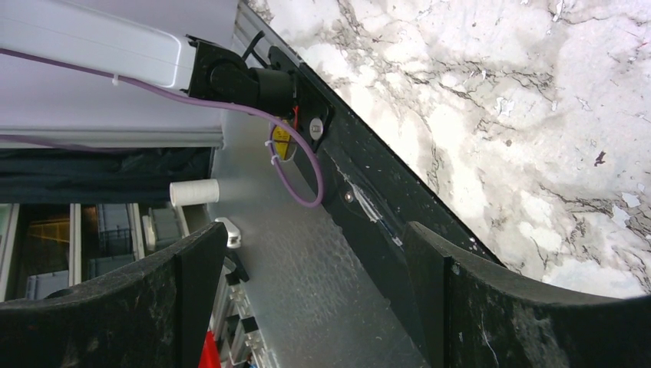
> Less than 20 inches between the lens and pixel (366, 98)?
Yes.
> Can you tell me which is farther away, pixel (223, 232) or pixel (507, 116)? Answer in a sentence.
Pixel (507, 116) is the farther one.
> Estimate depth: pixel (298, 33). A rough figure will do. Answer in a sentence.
It's 18 inches away.
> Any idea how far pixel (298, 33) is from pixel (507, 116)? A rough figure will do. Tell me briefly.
Straight line: 13 inches.
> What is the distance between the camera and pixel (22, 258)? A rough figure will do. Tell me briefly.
77 inches.
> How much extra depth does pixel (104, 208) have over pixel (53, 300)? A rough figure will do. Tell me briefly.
Just about 85 inches.
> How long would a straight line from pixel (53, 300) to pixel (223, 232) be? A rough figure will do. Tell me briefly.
Roughly 3 inches in a straight line.
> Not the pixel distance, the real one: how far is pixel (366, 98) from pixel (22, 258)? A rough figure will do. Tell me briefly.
About 98 inches apart.
